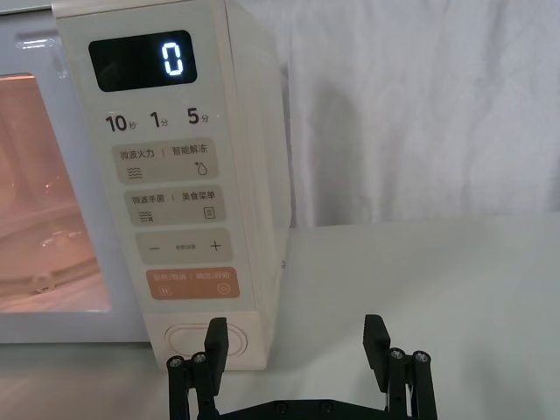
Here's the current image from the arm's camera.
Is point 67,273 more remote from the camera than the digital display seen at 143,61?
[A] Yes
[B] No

[A] Yes

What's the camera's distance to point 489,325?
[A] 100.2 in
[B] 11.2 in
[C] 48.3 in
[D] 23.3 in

[B] 11.2 in

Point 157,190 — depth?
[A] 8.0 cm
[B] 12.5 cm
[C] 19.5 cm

[C] 19.5 cm

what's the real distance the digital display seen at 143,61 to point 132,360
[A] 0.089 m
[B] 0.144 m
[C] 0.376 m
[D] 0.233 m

[D] 0.233 m

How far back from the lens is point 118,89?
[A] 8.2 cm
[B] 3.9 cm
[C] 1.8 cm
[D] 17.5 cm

[D] 17.5 cm

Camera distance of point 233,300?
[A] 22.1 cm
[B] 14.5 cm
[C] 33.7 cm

[A] 22.1 cm

